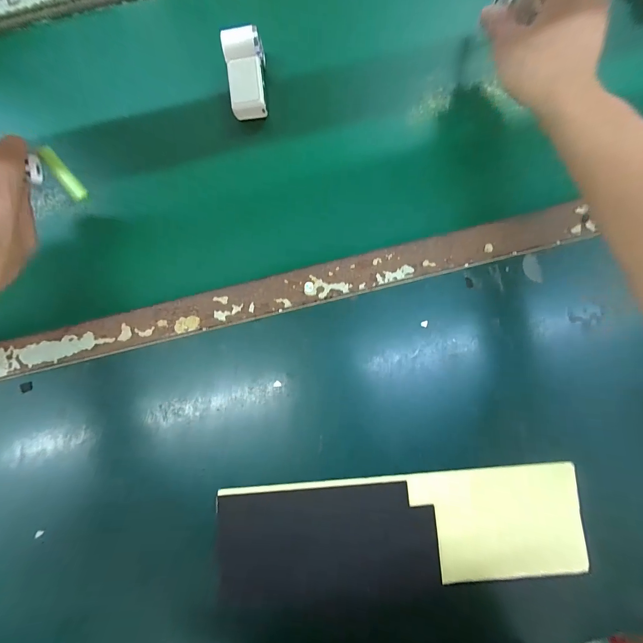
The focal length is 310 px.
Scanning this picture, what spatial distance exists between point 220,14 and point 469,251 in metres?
0.444

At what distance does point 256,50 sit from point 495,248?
0.348 meters

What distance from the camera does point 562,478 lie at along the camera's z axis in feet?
1.078

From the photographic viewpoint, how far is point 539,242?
1.137 feet

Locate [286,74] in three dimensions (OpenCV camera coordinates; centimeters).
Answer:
(-4.2, -30.2, 38.2)

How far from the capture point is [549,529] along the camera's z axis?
1.064 ft

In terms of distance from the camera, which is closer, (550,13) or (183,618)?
(550,13)

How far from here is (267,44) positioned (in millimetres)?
390

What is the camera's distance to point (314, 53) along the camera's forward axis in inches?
15.62

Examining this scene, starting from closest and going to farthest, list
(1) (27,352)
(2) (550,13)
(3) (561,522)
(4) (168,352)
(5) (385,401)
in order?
(2) (550,13), (3) (561,522), (1) (27,352), (4) (168,352), (5) (385,401)

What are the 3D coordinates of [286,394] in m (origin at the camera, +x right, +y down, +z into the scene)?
(-0.072, 0.152, 0.656)

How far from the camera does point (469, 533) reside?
0.328 metres

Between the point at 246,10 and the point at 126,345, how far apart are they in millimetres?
456

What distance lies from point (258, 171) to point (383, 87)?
189 millimetres

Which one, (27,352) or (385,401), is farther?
(385,401)

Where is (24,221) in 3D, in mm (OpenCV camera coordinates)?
(-281, -94, 298)

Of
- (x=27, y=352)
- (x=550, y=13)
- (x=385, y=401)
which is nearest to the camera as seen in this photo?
(x=550, y=13)

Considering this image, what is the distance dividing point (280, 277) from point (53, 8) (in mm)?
459

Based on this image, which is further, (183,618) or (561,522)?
(183,618)

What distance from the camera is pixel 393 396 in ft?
2.015

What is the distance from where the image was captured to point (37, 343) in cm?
37.1

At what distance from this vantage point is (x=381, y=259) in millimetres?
348

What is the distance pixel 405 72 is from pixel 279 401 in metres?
0.574
